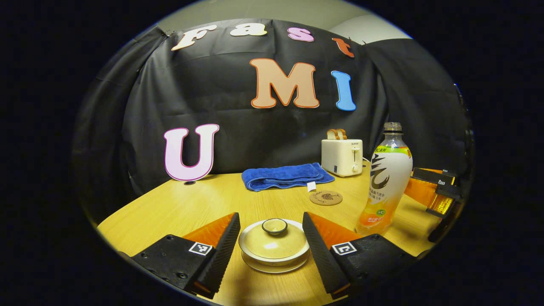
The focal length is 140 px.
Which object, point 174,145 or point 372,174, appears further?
point 174,145

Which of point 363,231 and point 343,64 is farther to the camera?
point 343,64

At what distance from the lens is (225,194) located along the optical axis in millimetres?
360

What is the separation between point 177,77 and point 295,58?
606 millimetres

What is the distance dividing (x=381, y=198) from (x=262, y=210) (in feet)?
0.751

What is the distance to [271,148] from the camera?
601 mm

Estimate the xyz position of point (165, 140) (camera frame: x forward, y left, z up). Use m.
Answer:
(0.489, 0.487, 0.079)

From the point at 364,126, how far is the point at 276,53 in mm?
635

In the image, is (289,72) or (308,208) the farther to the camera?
(289,72)

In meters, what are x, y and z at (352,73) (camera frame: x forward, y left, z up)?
(0.541, -0.465, 0.529)

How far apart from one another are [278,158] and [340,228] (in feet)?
1.718

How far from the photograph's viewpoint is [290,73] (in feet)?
1.742

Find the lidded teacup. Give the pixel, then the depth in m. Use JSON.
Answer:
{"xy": [274, 245], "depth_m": 0.102}

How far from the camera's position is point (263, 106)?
1.816 ft

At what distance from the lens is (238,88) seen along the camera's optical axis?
52.8cm

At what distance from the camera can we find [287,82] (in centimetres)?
53.9

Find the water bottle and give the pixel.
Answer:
[387, 183]

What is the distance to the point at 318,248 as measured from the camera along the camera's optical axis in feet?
0.245

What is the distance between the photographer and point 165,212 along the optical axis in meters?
0.215
